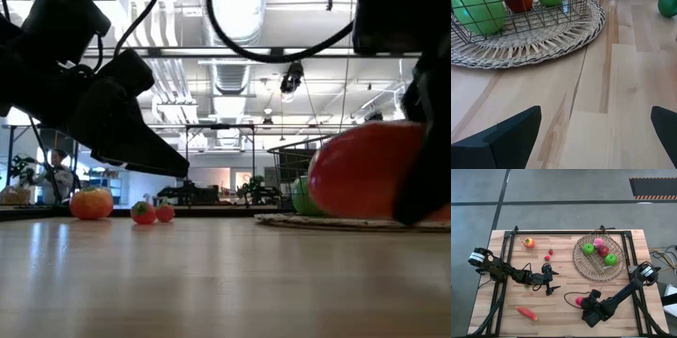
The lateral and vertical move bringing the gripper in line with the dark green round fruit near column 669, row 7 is 7.0 in right and 4.2 in up.
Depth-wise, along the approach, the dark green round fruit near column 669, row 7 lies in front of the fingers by 10.9 in.
